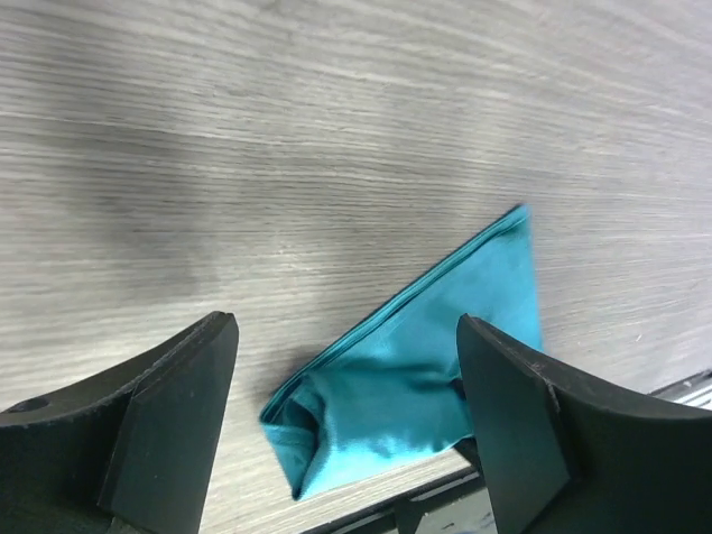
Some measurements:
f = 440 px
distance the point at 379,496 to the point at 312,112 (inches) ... 10.1
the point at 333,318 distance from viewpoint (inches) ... 7.9
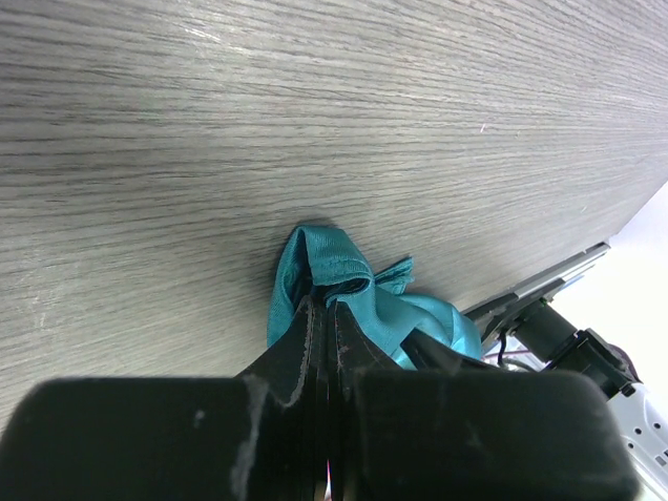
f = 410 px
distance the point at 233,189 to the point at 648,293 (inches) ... 32.6
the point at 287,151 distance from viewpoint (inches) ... 4.5
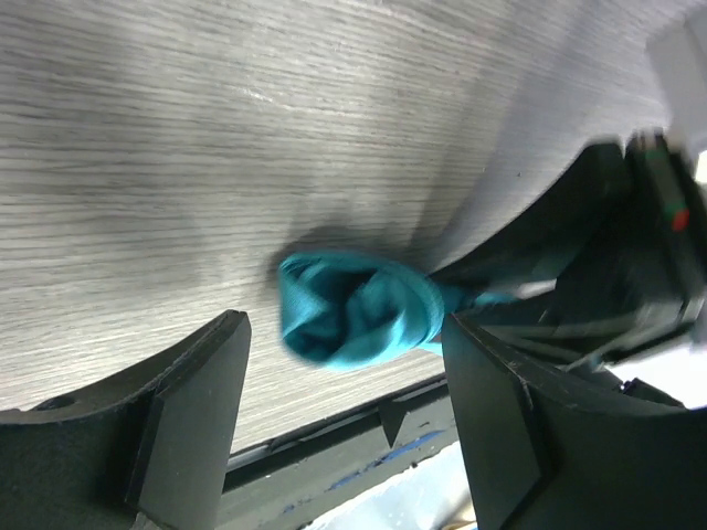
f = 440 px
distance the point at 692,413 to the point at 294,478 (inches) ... 11.9
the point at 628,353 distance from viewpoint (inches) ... 7.1
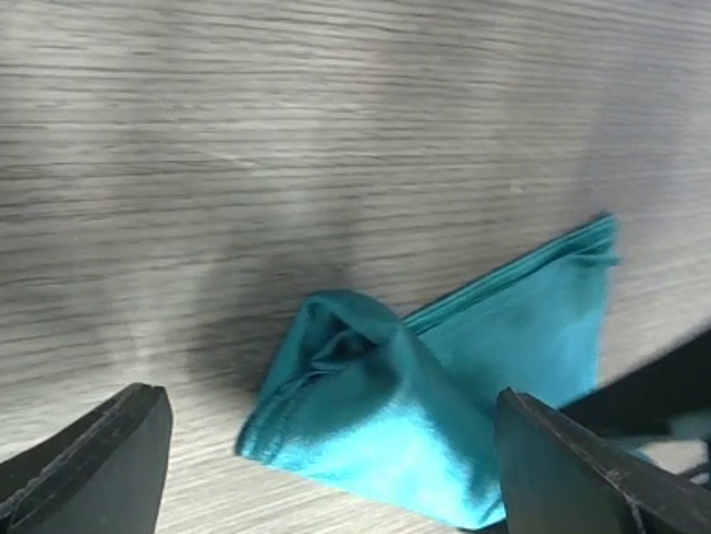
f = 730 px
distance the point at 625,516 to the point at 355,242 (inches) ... 4.4
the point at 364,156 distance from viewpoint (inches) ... 6.8
